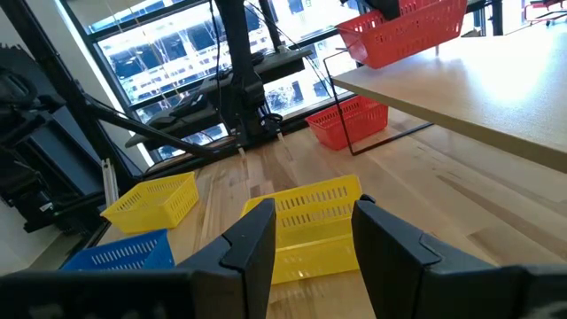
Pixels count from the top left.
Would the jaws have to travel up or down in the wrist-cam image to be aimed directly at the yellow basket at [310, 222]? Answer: For the fingers to point right at the yellow basket at [310, 222], the wrist-cam view says move down.
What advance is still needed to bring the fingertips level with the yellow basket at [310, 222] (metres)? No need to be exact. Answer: Projected onto the approach axis, the distance from the fingertips to the yellow basket at [310, 222] comes to 0.24 m.
